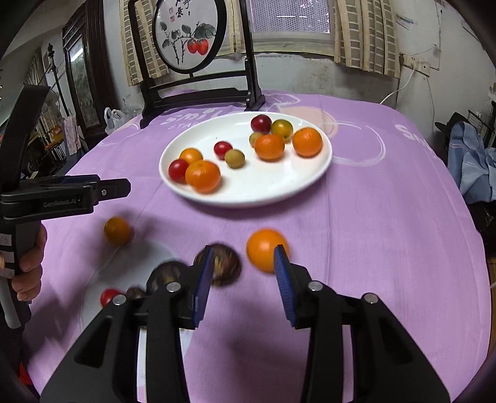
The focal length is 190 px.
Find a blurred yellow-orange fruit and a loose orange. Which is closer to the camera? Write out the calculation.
Blurred yellow-orange fruit: pixel (117, 231), depth ≈ 18.6 cm
Loose orange: pixel (263, 248), depth ≈ 15.3 cm
Compare the depths: 15.3 < 18.6
Answer: loose orange
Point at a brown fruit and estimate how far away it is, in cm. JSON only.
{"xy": [223, 263], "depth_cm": 15.7}
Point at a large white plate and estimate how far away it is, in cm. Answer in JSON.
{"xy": [263, 183], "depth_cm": 24.5}
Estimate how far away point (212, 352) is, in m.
0.12
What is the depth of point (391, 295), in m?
0.12
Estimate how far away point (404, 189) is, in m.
0.20
